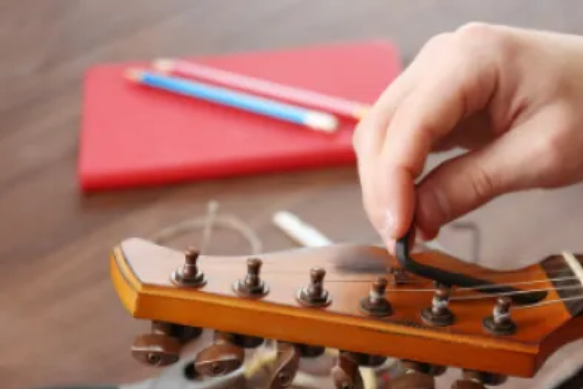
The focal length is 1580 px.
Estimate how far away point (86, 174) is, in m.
0.900
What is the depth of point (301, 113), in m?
0.929
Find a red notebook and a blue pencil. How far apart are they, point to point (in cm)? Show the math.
Red notebook: pixel (221, 132), depth ≈ 92.3 cm
Blue pencil: pixel (236, 100), depth ≈ 93.8 cm
Gap in the image plane ≈ 2.2 cm
Depth gap = 93.8 − 92.3 = 1.5 cm
Total distance = √(gap in the image plane² + depth gap²) = √(2.2² + 1.5²) = 2.7 cm
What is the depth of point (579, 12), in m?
1.065
